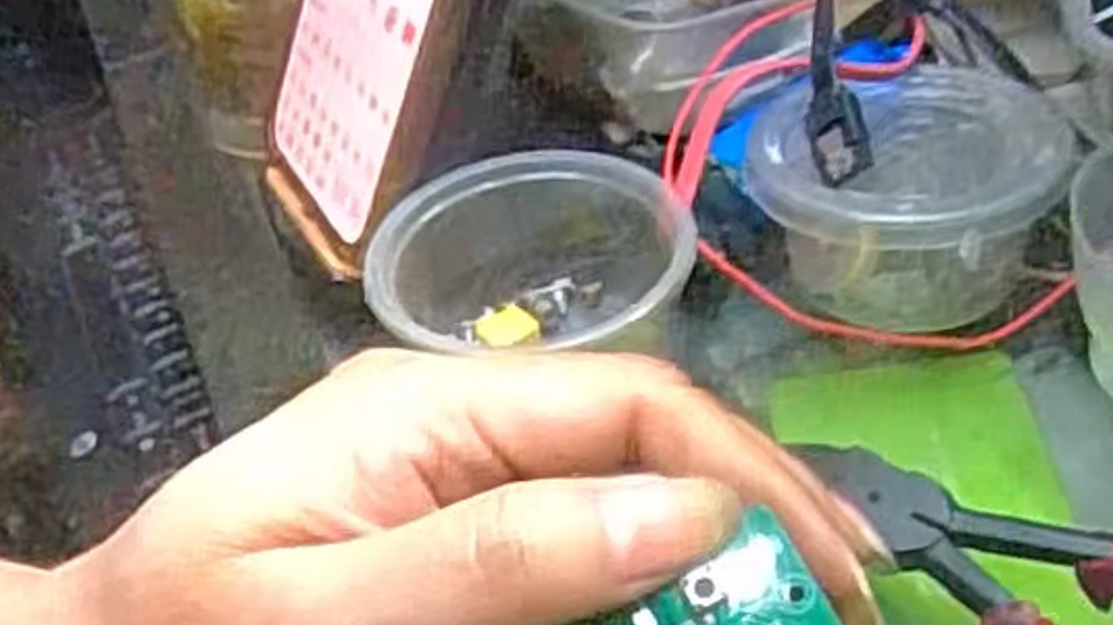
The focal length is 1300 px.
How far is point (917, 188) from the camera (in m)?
0.312
